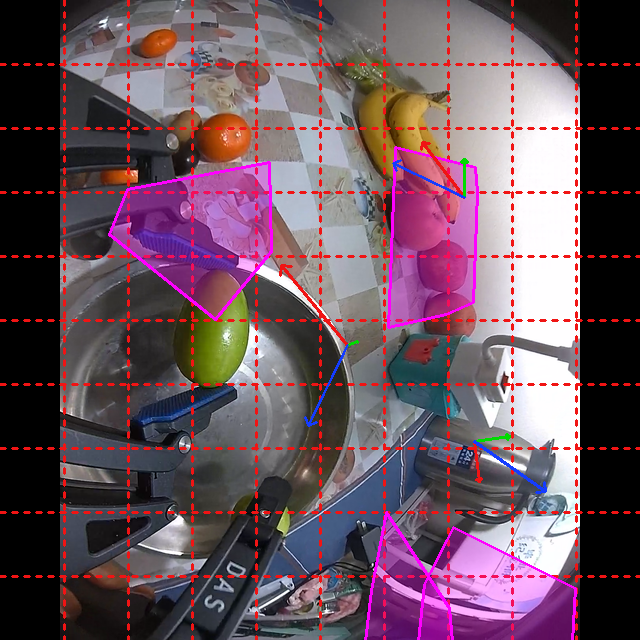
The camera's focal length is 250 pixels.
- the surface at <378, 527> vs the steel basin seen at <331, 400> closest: The steel basin seen at <331, 400>
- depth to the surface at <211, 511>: 15.9 cm
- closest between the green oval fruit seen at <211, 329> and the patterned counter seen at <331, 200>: The green oval fruit
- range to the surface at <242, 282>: 14.8 cm
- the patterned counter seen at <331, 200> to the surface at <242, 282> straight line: 13.1 cm
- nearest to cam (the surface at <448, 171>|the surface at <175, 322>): The surface at <175, 322>
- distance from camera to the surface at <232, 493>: 17.2 cm
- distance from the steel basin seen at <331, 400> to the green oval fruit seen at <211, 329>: 13.4 cm
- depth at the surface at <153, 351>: 14.0 cm
